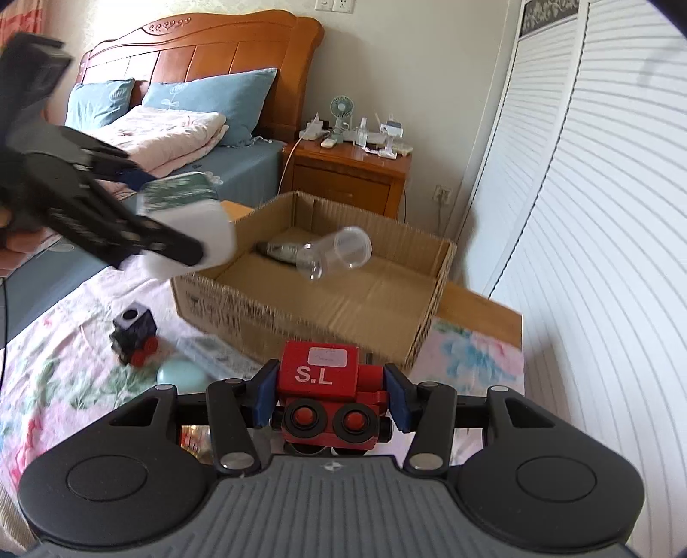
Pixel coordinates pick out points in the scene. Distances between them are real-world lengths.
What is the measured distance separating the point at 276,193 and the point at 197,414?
1249 millimetres

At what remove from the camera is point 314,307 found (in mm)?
362

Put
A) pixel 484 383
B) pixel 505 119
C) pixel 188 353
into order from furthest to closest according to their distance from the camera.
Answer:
pixel 505 119, pixel 484 383, pixel 188 353

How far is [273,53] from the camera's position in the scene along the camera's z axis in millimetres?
1092

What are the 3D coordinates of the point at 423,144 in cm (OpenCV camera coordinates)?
(42.3, -70.3, 133.0)

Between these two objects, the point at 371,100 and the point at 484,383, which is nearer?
the point at 484,383

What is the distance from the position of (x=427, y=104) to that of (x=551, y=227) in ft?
3.301

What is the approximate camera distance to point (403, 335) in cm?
34.6

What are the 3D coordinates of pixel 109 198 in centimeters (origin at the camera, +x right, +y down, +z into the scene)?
(-11.8, -5.1, 13.4)

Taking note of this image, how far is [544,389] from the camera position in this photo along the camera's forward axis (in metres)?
0.416

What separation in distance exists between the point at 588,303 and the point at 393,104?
125.5 centimetres

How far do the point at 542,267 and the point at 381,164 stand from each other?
741 mm

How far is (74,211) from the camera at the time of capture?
0.112 metres

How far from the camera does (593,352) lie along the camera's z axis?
31.9 centimetres

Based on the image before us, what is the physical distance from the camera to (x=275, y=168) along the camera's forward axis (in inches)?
45.57

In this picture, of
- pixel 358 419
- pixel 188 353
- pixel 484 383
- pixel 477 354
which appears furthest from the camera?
pixel 477 354

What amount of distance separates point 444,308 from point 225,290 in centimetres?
28.3

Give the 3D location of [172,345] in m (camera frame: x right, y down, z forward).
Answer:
(-0.170, 0.053, 0.308)

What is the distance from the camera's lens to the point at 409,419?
9.5 cm

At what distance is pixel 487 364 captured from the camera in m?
0.339

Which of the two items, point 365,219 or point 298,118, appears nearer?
point 365,219

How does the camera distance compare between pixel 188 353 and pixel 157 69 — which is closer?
pixel 188 353

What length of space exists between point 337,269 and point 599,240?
0.401 m
